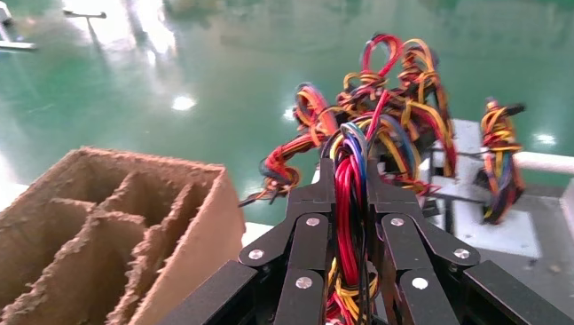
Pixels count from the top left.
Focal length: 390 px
Give me the range from the camera to pixel column 518, row 36. (in feet)
10.9
the depth at pixel column 98, row 154? (in feet)
2.1
camera to pixel column 571, row 124 distance pls
(in feet)
7.7
Roughly how far is pixel column 100, row 305 from pixel column 414, row 2 in the actual scene? (in feet)
14.3
